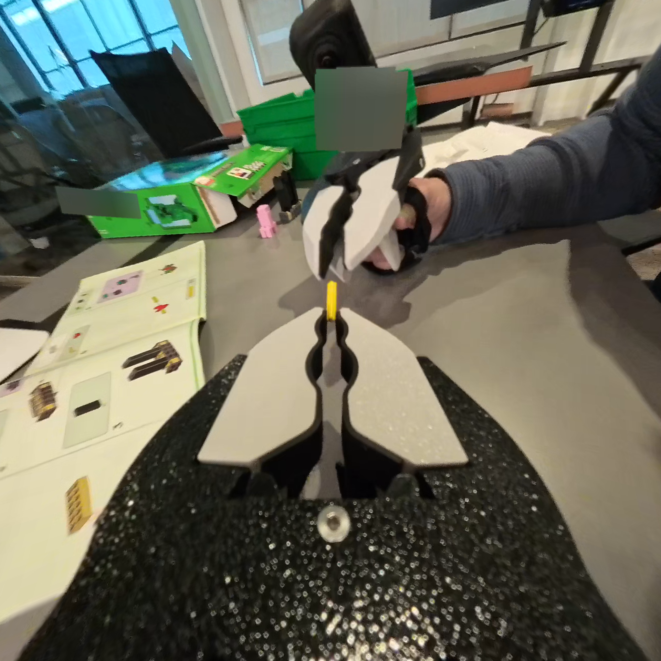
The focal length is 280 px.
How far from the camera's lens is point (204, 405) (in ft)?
0.252

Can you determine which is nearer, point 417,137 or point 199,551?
point 199,551

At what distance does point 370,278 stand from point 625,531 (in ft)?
0.770

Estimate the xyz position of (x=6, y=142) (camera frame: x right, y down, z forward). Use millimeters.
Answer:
(-3005, -1747, 2571)

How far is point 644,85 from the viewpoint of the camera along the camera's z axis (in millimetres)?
211

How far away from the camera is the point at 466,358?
19.8cm

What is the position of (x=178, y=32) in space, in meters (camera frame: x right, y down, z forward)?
(-1.858, -3.643, 3.391)

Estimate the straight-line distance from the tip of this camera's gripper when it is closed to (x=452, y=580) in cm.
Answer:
11.3

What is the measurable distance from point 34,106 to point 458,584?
6135 millimetres

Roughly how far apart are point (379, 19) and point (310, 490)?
436.3 centimetres

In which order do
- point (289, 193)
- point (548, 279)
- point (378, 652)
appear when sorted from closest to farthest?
point (378, 652) → point (548, 279) → point (289, 193)

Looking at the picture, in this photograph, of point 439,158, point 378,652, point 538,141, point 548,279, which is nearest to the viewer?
point 378,652

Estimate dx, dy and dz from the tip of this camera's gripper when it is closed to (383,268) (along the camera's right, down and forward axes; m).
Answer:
(0.051, -0.051, 0.122)

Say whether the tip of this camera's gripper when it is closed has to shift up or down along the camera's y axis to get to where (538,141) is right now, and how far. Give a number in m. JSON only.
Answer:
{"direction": "up", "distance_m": 0.169}

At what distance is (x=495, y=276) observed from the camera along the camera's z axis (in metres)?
0.255

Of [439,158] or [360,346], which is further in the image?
[439,158]

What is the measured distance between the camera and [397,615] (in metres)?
0.040

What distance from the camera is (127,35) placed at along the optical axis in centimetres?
356.8

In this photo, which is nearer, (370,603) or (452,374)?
(370,603)

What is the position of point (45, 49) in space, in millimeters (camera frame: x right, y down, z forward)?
(-3825, -3765, 3719)

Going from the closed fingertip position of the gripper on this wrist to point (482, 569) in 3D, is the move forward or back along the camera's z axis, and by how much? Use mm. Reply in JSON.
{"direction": "back", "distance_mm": 100}

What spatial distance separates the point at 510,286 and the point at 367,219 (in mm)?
159

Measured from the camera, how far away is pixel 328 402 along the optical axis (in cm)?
19.3

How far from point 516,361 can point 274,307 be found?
211 millimetres

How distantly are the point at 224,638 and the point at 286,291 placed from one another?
0.900ft

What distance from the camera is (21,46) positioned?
3637 millimetres

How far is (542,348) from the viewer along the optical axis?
0.193 m
